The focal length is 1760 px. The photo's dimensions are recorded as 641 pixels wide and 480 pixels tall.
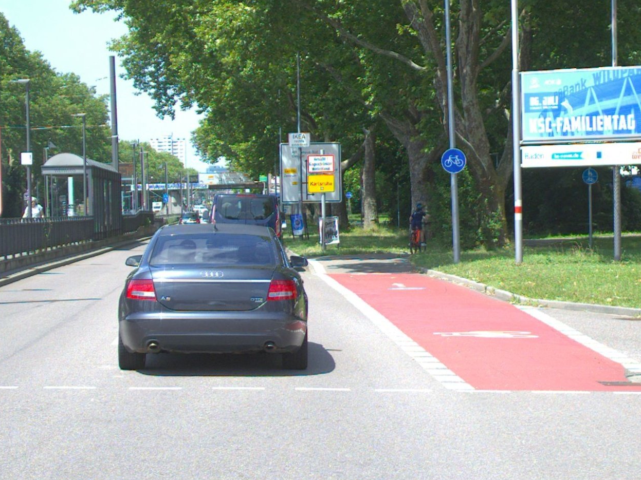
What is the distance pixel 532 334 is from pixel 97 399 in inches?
355

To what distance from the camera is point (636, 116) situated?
125 ft

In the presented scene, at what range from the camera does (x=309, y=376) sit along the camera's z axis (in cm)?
1639

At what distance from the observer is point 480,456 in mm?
11170

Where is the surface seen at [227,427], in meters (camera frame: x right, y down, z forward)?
(-0.65, 1.33, 12.49)

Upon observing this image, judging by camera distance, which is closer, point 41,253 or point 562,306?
point 562,306

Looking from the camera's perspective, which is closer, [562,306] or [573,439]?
[573,439]

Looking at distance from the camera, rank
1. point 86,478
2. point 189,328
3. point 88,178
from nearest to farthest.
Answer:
point 86,478
point 189,328
point 88,178

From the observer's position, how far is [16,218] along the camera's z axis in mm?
39906

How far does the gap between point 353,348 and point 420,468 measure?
9121 mm

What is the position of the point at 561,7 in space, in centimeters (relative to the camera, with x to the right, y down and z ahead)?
(672, -646, 4907)

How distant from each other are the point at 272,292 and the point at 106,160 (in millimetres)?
50256

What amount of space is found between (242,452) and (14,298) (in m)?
18.5

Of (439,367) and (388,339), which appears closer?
(439,367)

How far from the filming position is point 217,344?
1596 centimetres

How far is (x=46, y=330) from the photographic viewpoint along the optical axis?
876 inches

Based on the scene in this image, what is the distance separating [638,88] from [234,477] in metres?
29.0

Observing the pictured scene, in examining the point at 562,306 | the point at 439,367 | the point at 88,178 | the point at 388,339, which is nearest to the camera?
the point at 439,367

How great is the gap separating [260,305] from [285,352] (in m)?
0.56

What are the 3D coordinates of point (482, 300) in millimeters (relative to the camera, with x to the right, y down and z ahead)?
(2689, 996, 29167)

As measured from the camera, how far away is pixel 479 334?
2206 cm

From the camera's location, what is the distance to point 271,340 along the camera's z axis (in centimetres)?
1600

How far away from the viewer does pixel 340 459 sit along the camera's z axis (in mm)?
11011
